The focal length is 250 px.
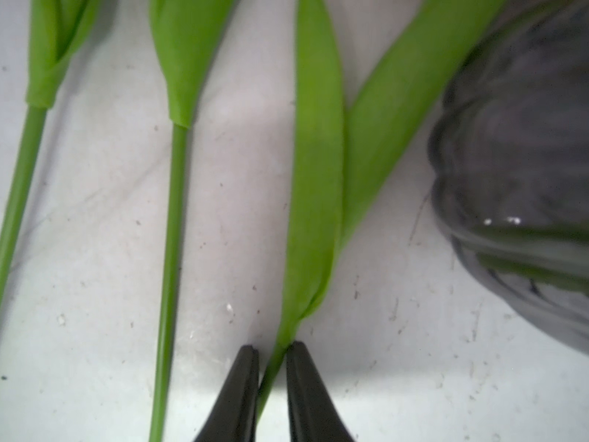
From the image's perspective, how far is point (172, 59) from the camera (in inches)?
2.86

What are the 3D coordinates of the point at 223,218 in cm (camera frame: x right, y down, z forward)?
(-2.7, -0.1, 8.9)

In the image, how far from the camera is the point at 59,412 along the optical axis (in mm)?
97

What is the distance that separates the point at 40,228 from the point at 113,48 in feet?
0.222

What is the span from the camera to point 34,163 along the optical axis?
0.080 m

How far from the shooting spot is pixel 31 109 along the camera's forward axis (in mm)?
75

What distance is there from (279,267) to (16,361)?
0.379 feet

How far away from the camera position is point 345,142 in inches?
3.00

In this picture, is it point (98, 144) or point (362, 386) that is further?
point (362, 386)

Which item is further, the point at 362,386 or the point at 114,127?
the point at 362,386

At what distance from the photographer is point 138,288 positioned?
0.091m

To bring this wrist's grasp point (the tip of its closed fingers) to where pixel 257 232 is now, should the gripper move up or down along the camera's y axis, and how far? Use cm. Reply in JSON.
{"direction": "up", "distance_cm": 4.5}

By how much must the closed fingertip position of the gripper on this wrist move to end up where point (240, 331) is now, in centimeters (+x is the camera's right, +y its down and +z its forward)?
(-1.3, -0.8, 0.1)

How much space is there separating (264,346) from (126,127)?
3.61 inches

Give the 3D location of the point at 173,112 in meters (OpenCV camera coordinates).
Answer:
(-0.041, -0.034, 0.078)

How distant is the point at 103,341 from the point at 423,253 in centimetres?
12.8

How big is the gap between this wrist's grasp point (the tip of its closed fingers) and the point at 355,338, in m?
0.033

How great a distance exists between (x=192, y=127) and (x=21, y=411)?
0.439 ft

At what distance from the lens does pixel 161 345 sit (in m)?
0.093

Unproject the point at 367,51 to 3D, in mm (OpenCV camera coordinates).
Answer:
(24, -52, 83)

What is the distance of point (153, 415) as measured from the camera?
98 millimetres

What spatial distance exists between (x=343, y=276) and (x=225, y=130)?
6.6cm

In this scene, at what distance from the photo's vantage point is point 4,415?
96mm

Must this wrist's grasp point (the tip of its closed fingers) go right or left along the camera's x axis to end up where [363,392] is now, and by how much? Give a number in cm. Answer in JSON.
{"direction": "right", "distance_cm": 3.6}
